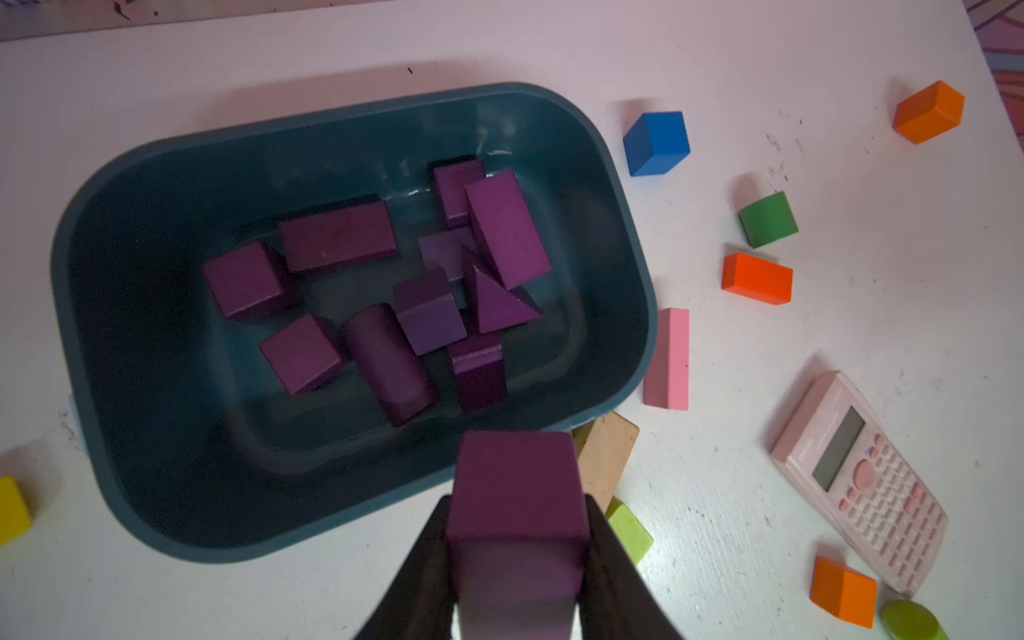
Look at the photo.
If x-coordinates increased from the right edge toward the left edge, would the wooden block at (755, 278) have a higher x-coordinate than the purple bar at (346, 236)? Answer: No
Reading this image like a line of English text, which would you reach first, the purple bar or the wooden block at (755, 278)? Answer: The purple bar
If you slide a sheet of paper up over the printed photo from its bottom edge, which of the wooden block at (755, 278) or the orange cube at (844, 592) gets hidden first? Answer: The orange cube
